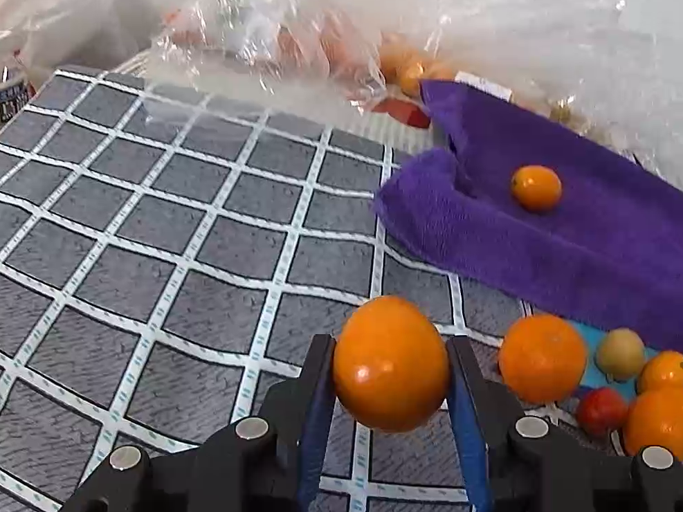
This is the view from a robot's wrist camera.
Input: bigger irl: the red fruit at pixel (602, 412) or the smooth orange at pixel (389, 382)?
(A) the red fruit
(B) the smooth orange
Output: B
Input: Seen from the wrist camera, is moving the red fruit at pixel (602, 412) toward the smooth orange at pixel (389, 382) a move to the right or to the left?
(A) right
(B) left
Output: B
Input: In the wrist camera image, does the grey checked cloth at pixel (134, 286) need to be moved right or left to be at the smooth orange at pixel (389, 382)?
(A) left
(B) right
Output: B
Input: Considering only the image's vertical axis, to reach the smooth orange at pixel (389, 382), which way does the grey checked cloth at pixel (134, 286) need to move?
(A) down
(B) up
Output: A
Input: In the image, should the grey checked cloth at pixel (134, 286) move up or down to reach the red fruit at pixel (602, 412)?
(A) down
(B) up
Output: A
